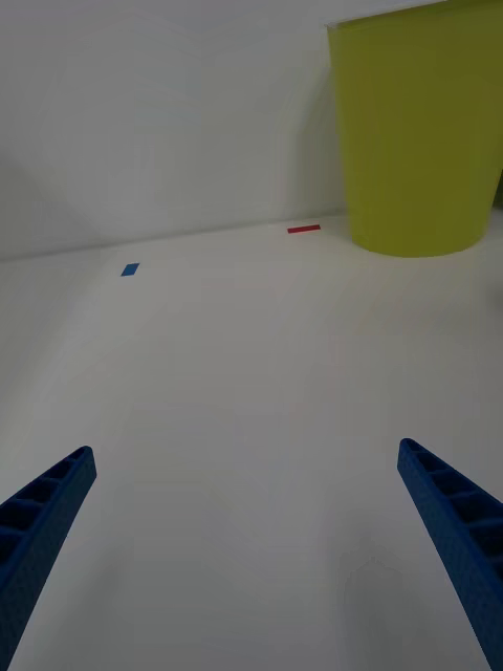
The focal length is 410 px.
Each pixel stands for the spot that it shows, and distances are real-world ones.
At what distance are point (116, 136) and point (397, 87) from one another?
36.6 cm

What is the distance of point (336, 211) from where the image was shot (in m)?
0.603

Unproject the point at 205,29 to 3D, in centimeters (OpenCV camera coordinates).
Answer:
(-5.2, -36.0, 47.7)

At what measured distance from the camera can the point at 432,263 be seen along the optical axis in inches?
17.41

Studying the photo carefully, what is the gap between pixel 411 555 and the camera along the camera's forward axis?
194mm

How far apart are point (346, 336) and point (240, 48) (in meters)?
0.380

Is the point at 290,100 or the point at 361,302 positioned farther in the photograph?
the point at 290,100

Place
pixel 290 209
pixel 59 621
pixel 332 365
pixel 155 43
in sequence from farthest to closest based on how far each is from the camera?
pixel 290 209, pixel 155 43, pixel 332 365, pixel 59 621

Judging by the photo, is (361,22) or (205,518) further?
(361,22)

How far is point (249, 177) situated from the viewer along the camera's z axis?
0.578m

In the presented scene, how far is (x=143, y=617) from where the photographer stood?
0.190 m

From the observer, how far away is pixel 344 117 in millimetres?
422

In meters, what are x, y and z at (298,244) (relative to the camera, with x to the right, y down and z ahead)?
(0.063, -0.121, 0.536)

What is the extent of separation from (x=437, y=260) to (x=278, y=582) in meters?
0.373

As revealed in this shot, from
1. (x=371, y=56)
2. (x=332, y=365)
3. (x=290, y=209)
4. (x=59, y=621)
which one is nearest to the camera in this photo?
(x=59, y=621)

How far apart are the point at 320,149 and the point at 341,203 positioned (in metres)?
0.083

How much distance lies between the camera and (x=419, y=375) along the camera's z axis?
29.8cm

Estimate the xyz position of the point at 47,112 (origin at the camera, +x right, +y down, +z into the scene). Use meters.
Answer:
(-0.264, -0.293, 0.531)

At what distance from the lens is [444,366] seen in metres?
0.303

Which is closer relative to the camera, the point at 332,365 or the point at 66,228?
the point at 332,365

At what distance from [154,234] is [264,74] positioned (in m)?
0.268

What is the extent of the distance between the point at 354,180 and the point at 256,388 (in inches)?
10.89

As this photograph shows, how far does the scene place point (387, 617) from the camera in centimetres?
17.5
